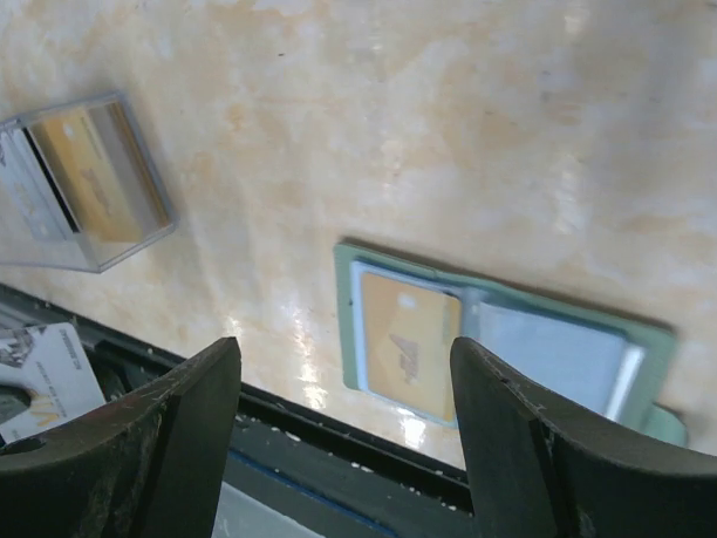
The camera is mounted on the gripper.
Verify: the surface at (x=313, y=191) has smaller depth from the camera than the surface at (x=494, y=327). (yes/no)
no

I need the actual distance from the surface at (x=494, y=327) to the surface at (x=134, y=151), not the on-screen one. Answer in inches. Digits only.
10

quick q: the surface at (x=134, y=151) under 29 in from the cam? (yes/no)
yes

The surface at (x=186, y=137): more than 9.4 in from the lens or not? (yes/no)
yes

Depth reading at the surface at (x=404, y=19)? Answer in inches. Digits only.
8

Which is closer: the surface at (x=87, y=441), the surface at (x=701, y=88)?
surface at (x=87, y=441)

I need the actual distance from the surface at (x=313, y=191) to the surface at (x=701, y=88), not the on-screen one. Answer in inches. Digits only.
7

